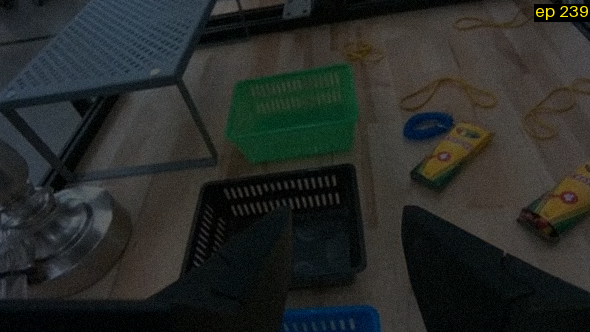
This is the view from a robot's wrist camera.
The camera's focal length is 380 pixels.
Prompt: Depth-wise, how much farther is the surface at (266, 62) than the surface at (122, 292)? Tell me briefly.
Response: Something like 240 millimetres.

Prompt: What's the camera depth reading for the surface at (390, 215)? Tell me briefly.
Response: About 380 millimetres.

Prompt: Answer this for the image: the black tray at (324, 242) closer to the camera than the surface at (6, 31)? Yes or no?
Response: Yes.

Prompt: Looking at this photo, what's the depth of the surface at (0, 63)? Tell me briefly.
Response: The camera is 3139 millimetres from the surface at (0, 63).

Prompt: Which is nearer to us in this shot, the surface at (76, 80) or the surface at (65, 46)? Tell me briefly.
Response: Should be the surface at (76, 80).

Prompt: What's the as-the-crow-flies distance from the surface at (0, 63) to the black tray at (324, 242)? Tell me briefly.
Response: About 3774 millimetres.

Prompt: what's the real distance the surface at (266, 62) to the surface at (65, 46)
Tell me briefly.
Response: Around 282 millimetres, point to point.

